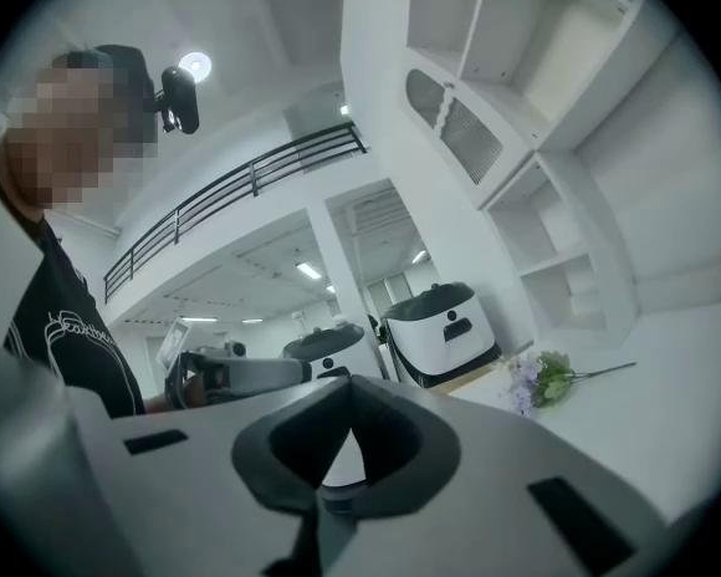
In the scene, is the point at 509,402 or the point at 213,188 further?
the point at 213,188

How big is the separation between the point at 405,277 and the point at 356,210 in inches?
126.10

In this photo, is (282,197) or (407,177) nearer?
(407,177)

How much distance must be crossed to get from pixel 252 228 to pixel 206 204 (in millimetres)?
1282

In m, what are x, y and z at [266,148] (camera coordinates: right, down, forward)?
(-1.468, -2.226, 2.358)

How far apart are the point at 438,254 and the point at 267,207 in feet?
6.081

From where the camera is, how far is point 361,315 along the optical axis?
1697 millimetres

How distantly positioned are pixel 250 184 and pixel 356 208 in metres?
1.534

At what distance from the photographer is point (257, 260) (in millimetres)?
2905

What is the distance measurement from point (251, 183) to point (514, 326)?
123.22 inches

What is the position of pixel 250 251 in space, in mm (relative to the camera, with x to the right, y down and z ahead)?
(-1680, -561, 2581)

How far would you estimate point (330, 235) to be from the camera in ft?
5.933

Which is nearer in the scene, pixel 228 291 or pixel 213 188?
pixel 213 188

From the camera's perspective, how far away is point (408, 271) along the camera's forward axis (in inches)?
211.69

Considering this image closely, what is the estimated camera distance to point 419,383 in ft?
2.977

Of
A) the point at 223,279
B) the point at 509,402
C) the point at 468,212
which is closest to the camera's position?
the point at 509,402

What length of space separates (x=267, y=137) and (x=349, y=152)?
158.5 cm

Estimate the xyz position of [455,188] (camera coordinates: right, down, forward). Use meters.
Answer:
(0.572, -0.593, 0.981)

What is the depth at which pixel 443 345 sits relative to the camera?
86.9 centimetres

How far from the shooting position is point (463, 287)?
3.180 ft

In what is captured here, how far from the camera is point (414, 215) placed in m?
1.707

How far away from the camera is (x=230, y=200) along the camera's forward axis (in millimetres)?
2134

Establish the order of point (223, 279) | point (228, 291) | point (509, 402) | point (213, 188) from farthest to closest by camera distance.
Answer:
1. point (228, 291)
2. point (223, 279)
3. point (213, 188)
4. point (509, 402)
